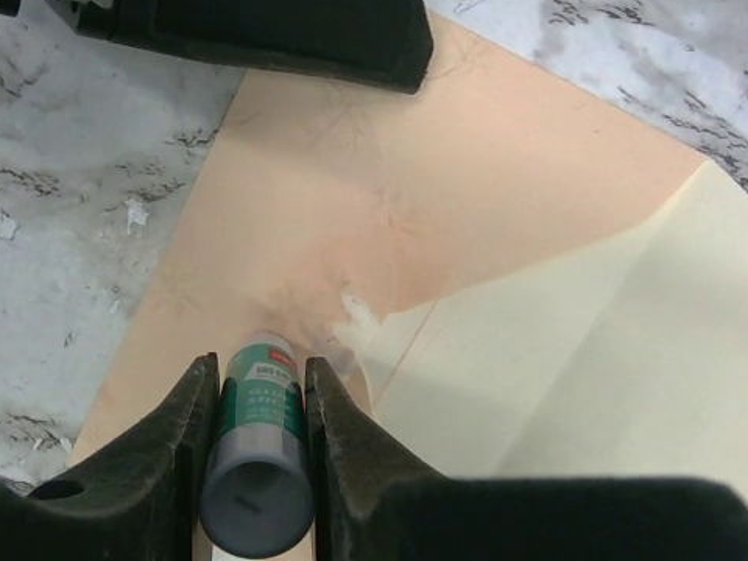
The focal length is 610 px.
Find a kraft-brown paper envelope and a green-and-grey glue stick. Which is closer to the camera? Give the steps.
Kraft-brown paper envelope: at (527, 276), depth ≈ 16.2 cm
Green-and-grey glue stick: at (256, 502), depth ≈ 10.2 cm
Compare the depths: 10.2 < 16.2
Closer: green-and-grey glue stick
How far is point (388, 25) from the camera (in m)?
0.132
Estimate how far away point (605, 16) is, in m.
0.146
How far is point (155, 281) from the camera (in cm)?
17.3
